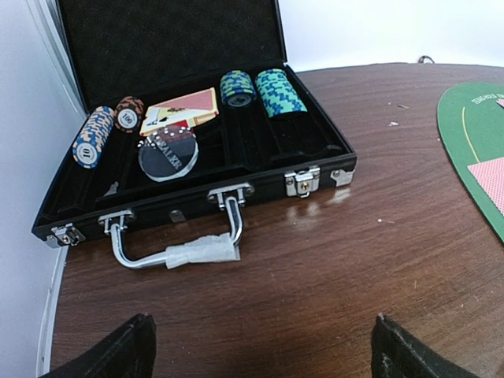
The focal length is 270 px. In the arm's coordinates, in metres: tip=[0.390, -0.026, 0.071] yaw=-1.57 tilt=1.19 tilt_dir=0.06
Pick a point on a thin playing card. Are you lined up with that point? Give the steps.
Thin playing card: pixel (489, 172)
Going straight down, the gripper lands at: (274, 357)
Error right in the image ~ 0.226 m
Error up in the image ~ 0.132 m
Image right, in the arm's axes = (cos(yaw), sin(yaw)) = (cos(-1.57), sin(-1.57)) = (0.001, -1.000)
Image up, in the arm's axes = (-sin(yaw), cos(yaw)) = (1.000, 0.001)
Move = error right * image right + error up * image up = 0.226 * (0.001, -1.000) + 0.132 * (1.000, 0.001) = (0.132, -0.226) m
New position = tip + move = (0.390, -0.026) + (0.132, -0.226) = (0.522, -0.252) m
Length of the move = sqrt(0.132**2 + (-0.226)**2) = 0.262 m
Lined up (within 0.02 m)? 0.262 >= 0.02, so no
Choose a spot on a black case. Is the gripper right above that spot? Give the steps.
Black case: pixel (153, 50)
Going straight down, the gripper lands at: (274, 357)
Error right in the image ~ -0.143 m
Error up in the image ~ 0.319 m
Image right, in the arm's axes = (cos(yaw), sin(yaw)) = (cos(-1.57), sin(-1.57)) = (0.001, -1.000)
Image up, in the arm's axes = (-sin(yaw), cos(yaw)) = (1.000, 0.001)
Move = error right * image right + error up * image up = -0.143 * (0.001, -1.000) + 0.319 * (1.000, 0.001) = (0.319, 0.143) m
New position = tip + move = (0.390, -0.026) + (0.319, 0.143) = (0.709, 0.117) m
Length of the move = sqrt(0.319**2 + 0.143**2) = 0.350 m
Lined up (within 0.02 m)? 0.350 >= 0.02, so no
